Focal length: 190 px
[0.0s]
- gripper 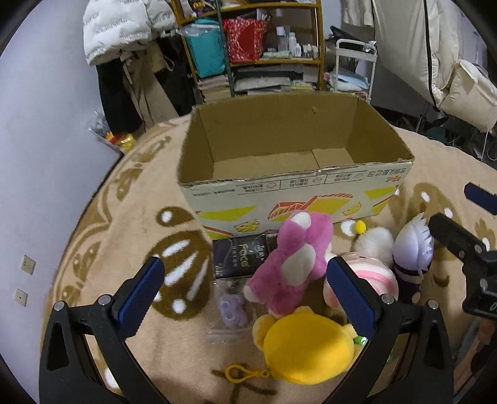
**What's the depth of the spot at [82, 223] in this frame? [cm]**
32 centimetres

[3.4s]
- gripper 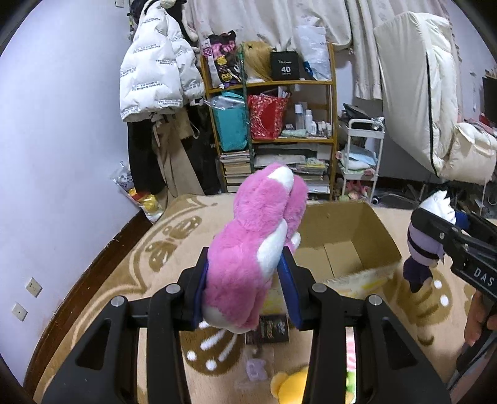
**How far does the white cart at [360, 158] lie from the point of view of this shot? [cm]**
85 centimetres

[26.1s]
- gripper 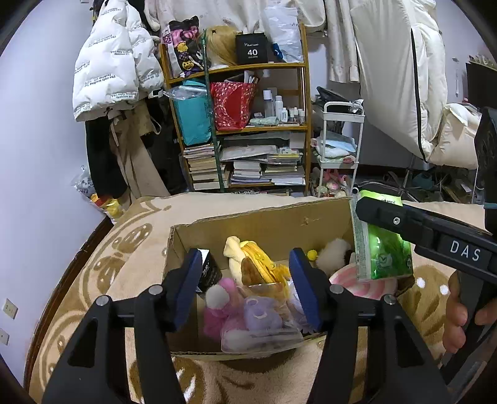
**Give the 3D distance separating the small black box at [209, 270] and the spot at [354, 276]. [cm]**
17 centimetres

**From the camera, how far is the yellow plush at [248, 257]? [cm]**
19 centimetres

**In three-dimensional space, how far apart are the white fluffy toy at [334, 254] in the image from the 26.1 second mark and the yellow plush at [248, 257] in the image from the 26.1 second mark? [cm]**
13 centimetres

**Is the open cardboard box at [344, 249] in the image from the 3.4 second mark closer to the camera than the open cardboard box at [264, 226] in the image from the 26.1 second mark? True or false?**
false

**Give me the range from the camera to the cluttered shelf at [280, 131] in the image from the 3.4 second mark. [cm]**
100 centimetres

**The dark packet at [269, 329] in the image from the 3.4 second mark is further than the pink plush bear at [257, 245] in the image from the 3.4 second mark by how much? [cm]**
14 centimetres

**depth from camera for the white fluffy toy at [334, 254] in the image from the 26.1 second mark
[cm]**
24 centimetres

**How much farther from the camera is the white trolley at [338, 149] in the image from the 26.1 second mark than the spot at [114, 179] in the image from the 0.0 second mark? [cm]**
41 centimetres

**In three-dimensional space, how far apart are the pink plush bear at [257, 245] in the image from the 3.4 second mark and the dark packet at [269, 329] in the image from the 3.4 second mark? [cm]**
22 centimetres

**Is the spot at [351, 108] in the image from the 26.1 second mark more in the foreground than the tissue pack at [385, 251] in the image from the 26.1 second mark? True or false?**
false

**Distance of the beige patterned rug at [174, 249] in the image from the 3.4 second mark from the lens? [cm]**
44 centimetres

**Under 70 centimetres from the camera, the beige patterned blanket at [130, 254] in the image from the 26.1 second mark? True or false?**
true

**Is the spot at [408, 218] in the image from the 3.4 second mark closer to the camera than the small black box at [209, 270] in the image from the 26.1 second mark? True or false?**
false

